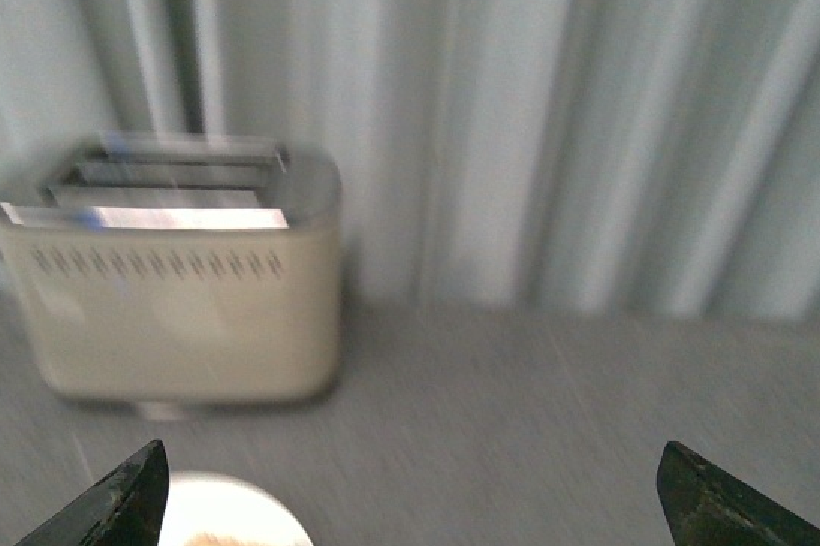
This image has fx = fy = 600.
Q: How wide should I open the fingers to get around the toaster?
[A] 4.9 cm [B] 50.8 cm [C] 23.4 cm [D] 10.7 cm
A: C
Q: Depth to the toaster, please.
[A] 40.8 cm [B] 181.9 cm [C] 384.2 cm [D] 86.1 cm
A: A
